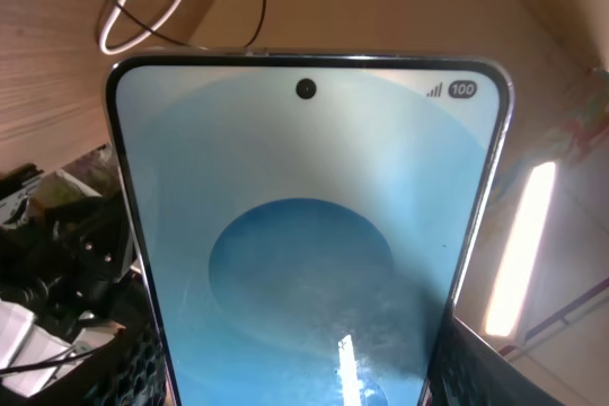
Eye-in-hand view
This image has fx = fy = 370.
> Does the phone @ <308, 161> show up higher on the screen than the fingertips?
Yes
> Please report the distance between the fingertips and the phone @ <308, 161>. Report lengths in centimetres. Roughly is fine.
About 5 centimetres
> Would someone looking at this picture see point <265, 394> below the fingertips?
Yes
